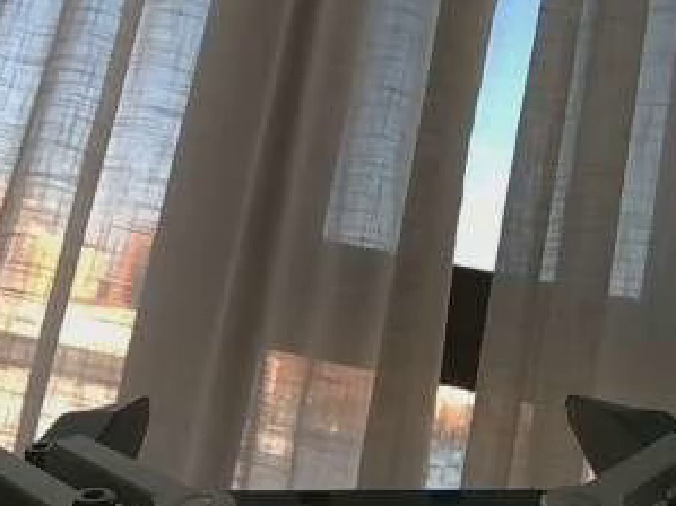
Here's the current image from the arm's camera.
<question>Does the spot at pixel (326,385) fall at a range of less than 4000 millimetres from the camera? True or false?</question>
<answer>True</answer>
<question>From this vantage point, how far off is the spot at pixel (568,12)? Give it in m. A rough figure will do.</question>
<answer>2.51 metres</answer>
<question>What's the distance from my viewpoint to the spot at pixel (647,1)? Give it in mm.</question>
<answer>2775 millimetres</answer>
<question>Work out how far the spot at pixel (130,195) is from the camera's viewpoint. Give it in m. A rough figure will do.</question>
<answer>2.51 metres</answer>
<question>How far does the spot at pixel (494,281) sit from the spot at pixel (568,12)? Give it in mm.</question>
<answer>820 millimetres</answer>
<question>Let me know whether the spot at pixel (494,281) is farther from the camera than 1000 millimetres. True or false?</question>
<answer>True</answer>
